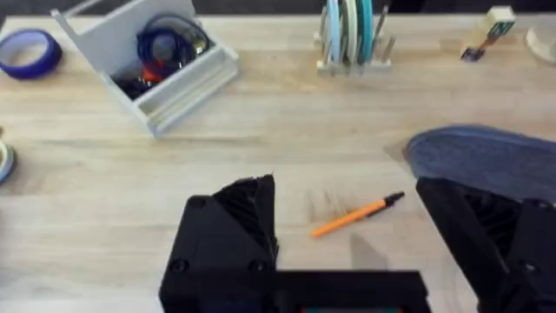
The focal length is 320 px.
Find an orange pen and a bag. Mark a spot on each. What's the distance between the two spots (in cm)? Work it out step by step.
Orange pen: at (356, 214), depth ≈ 43.3 cm
Bag: at (486, 161), depth ≈ 40.3 cm
Offset in the image plane ≈ 17.5 cm
Depth offset = 43.3 - 40.3 = 3.0 cm
Straight-line distance = √(offset in the image plane² + depth offset²) = √(17.5² + 3.0²) = 17.8 cm
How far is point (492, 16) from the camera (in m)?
0.496
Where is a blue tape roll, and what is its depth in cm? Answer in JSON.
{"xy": [26, 52], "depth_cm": 55.7}
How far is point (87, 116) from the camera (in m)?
0.511
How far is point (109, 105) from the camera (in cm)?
52.1
